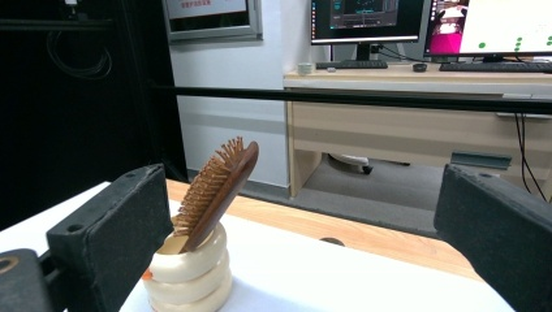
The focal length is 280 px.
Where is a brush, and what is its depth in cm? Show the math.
Pixel: (219, 181)
Edges: (182, 235), (242, 147)
Span in the image = √((242 - 182)² + (235 - 147)²) = 107 px
True span ≈ 10.9 cm
Distance = focal length · true span / span in the image = 280 · 10.9 / 107 = 28.5 cm
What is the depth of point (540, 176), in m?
1.137
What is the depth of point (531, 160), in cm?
113.2
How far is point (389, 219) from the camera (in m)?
1.475
